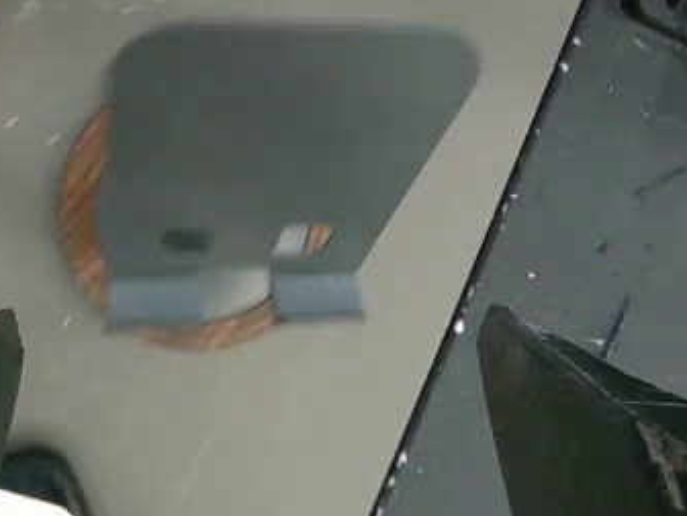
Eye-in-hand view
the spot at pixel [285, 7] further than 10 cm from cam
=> yes
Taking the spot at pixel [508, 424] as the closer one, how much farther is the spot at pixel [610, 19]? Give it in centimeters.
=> ~16.4 cm
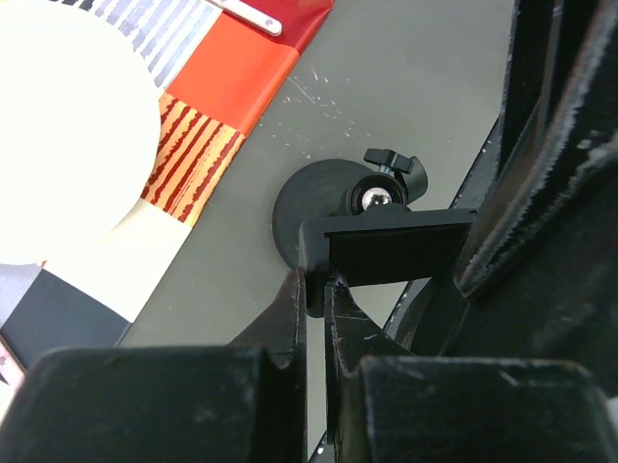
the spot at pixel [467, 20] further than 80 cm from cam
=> no
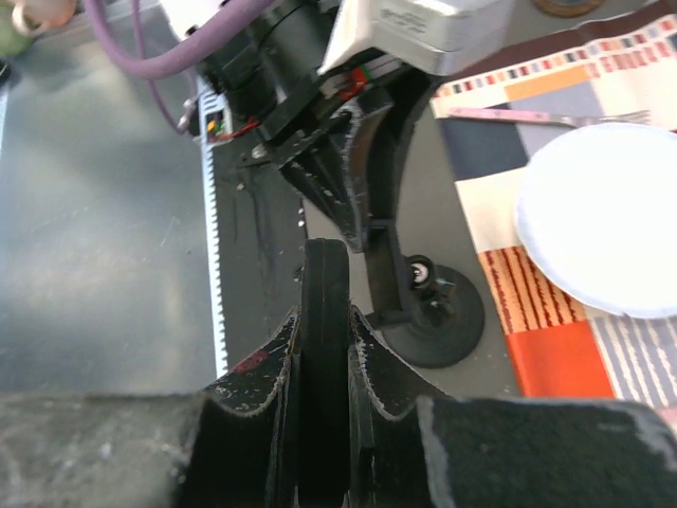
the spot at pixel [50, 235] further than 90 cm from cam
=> no
